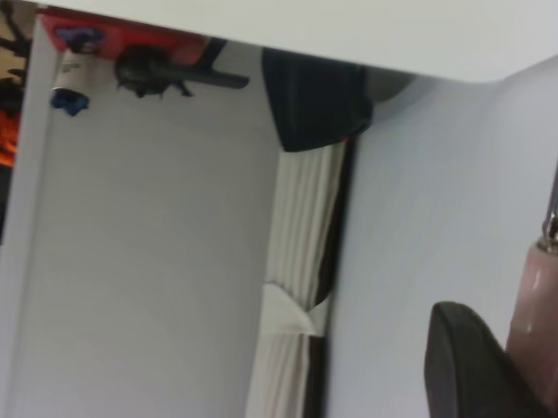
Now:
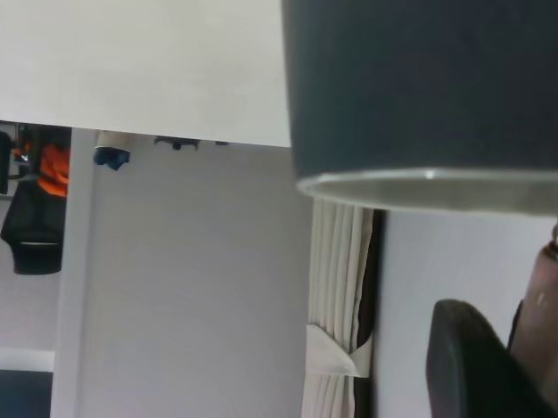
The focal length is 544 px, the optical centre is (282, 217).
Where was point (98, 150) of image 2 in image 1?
[55, 91]
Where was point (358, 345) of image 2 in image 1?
[317, 302]
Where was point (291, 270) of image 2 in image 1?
[250, 233]
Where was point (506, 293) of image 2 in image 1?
[480, 218]
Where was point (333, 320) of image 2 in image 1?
[293, 278]
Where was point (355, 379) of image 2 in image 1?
[310, 337]
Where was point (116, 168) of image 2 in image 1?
[73, 114]
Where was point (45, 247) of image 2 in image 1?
out of view
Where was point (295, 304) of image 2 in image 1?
[253, 267]
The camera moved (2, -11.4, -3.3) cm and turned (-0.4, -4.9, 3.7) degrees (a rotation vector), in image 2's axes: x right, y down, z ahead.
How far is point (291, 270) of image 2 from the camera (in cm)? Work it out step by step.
In image 1: (250, 233)
Lens distortion: small
Without the rotation = (250, 233) rotated by (0.4, 4.9, -3.7) degrees = (298, 230)
Disparity in y = 230 - 270 = -40 px
Pixels from centre = 230 - 217 = 13 px
Depth = (focal length × move down - pixels from centre × move ahead) / disparity = (544 × (-11.4) - 13 × (-3.3)) / (-40) = (-6201.6 - (-42.9)) / (-40) = -6158.7 / (-40) = 154.0 cm
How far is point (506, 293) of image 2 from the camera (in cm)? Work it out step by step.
In image 1: (480, 218)
Lens distortion: small
Without the rotation = (480, 218) rotated by (0.4, 4.9, -3.7) degrees = (534, 199)
Disparity in y = 199 - 293 = -94 px
Pixels from centre = 199 - 217 = -18 px
Depth = (focal length × move down - pixels from centre × move ahead) / disparity = (544 × (-11.4) - (-18) × (-3.3)) / (-94) = (-6201.6 - 59.4) / (-94) = -6261 / (-94) = 66.6 cm
